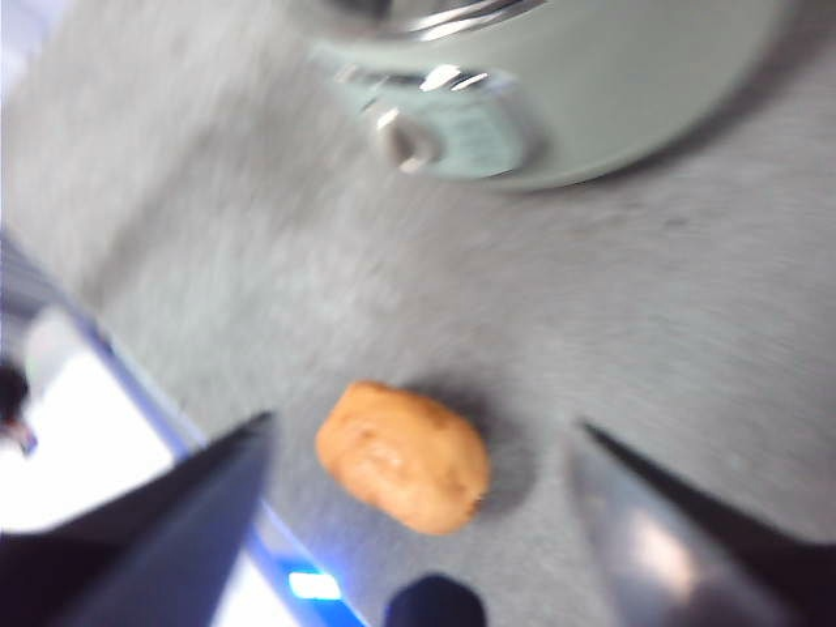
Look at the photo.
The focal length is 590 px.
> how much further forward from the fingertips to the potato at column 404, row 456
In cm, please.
11.0
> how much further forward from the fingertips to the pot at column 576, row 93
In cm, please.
14.4
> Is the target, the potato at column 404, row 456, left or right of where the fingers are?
left
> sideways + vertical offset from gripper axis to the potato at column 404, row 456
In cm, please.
left 1.1 / down 8.6
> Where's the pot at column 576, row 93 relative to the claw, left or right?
right
